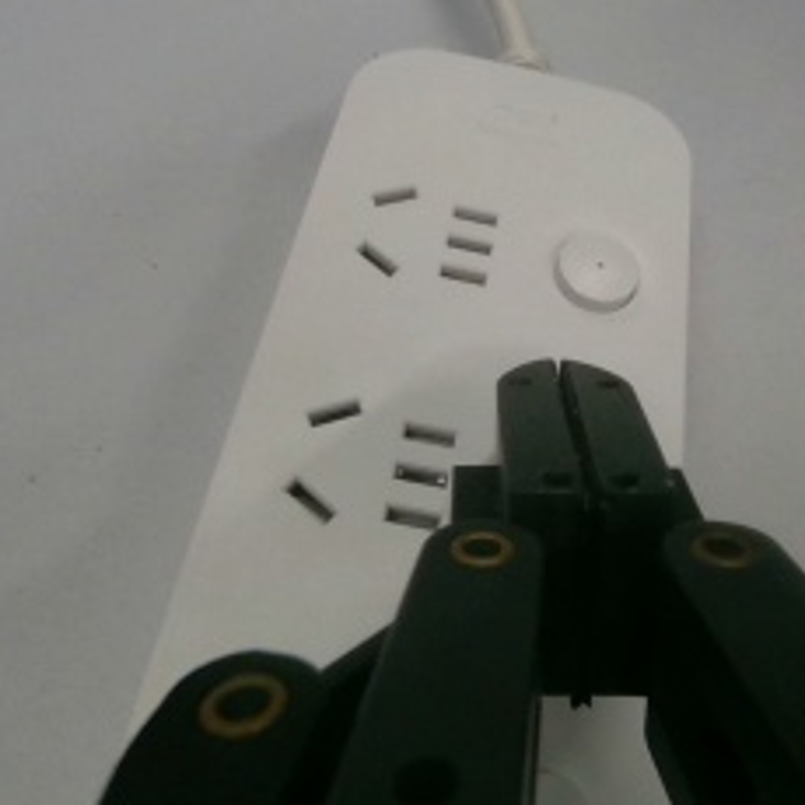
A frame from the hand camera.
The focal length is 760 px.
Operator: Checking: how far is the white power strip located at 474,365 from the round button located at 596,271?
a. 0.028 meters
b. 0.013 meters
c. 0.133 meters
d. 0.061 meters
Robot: a
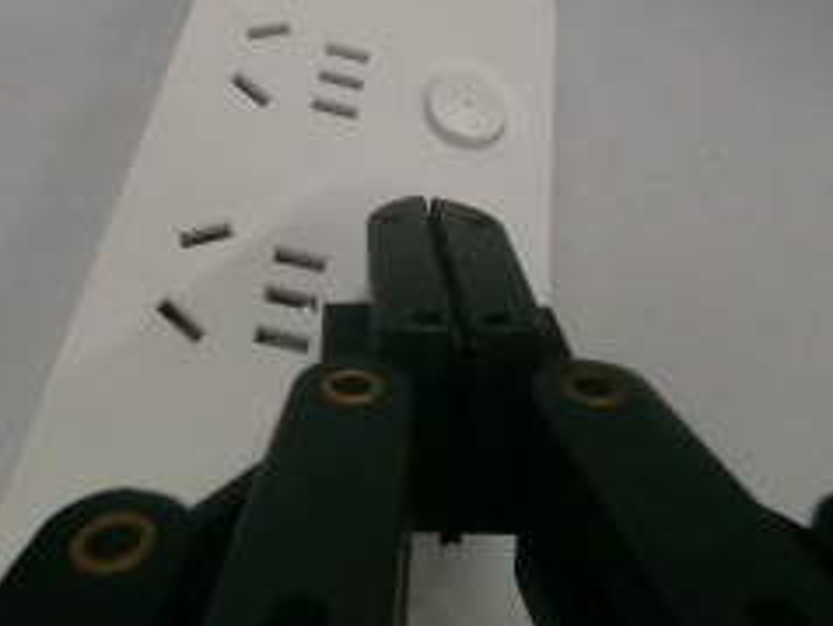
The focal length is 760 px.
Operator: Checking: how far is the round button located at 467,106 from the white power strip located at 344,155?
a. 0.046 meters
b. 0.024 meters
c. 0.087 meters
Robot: b
